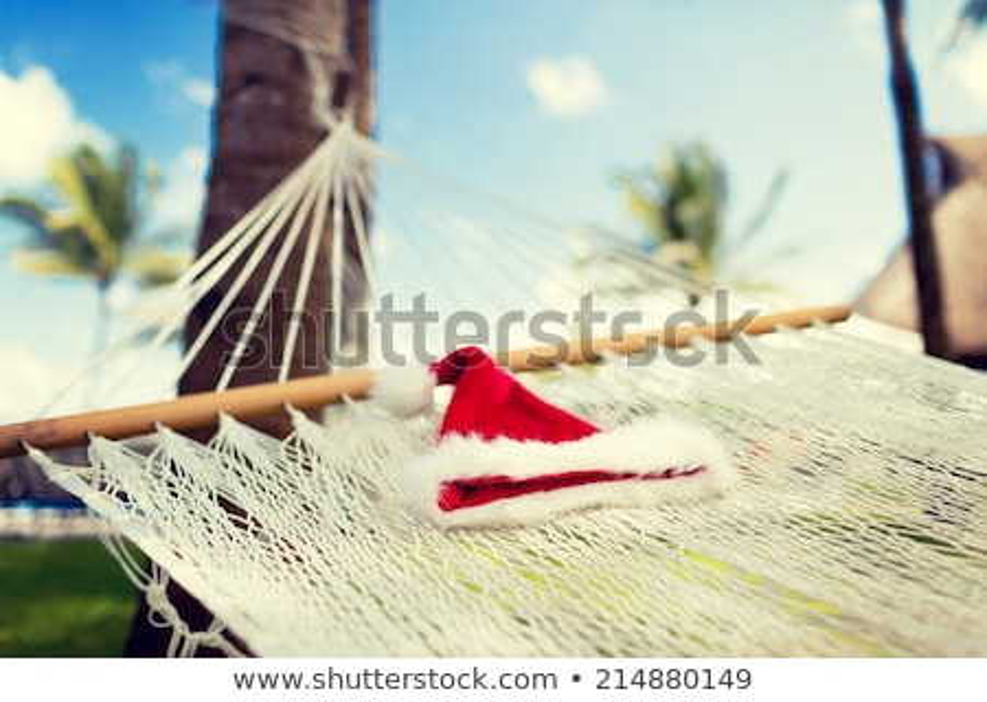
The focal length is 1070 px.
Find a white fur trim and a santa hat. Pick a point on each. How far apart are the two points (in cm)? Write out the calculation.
White fur trim: pixel (575, 457), depth ≈ 92.4 cm
Santa hat: pixel (540, 453), depth ≈ 92.8 cm
Gap across the image ≈ 3.0 cm
Depth gap = 92.8 - 92.4 = 0.4 cm
Distance = sqrt(gap across the image^2 + depth gap^2) = sqrt(3.0^2 + 0.4^2) = 3.0 cm
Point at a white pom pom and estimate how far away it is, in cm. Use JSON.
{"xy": [404, 391], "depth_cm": 107.1}
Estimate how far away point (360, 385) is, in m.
1.132
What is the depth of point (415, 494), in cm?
88.7
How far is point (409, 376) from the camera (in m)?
1.077
